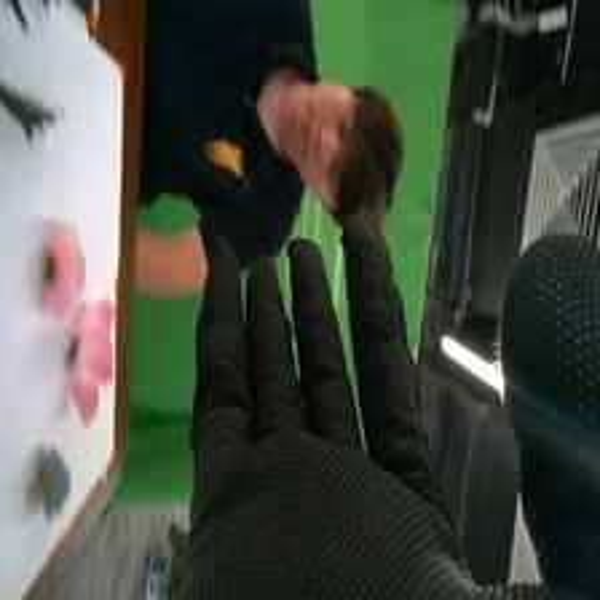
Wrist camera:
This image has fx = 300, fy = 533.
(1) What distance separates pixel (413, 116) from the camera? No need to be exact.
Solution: around 145 centimetres
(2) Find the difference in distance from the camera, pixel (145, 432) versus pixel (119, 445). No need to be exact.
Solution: around 106 centimetres
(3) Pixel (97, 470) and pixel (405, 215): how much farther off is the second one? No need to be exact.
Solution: around 110 centimetres
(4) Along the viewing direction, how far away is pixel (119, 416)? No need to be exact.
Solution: around 43 centimetres
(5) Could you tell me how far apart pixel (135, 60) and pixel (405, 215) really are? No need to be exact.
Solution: around 130 centimetres
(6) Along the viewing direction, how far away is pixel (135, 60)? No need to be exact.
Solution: around 41 centimetres
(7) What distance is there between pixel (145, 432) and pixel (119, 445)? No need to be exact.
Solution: around 121 centimetres
